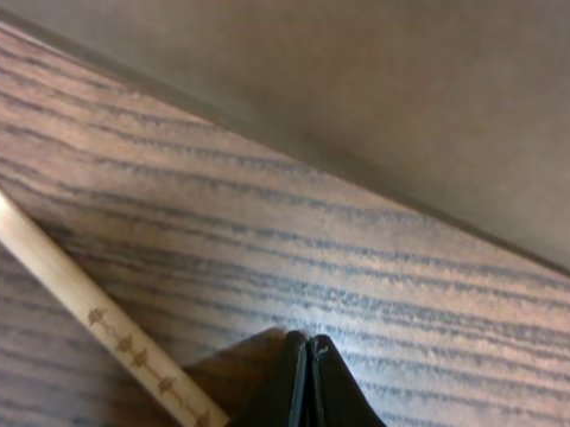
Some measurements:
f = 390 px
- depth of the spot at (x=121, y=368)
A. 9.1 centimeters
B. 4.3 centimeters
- A. 9.1 centimeters
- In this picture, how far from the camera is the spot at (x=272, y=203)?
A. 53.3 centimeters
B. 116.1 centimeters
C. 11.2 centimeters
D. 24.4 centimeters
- C. 11.2 centimeters
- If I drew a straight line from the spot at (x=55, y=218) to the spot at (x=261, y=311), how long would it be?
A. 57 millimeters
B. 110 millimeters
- A. 57 millimeters
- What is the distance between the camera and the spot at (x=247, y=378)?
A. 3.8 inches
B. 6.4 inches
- A. 3.8 inches
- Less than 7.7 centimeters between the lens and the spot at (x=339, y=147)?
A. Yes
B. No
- B. No
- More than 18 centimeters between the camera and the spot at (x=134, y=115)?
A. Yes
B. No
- B. No
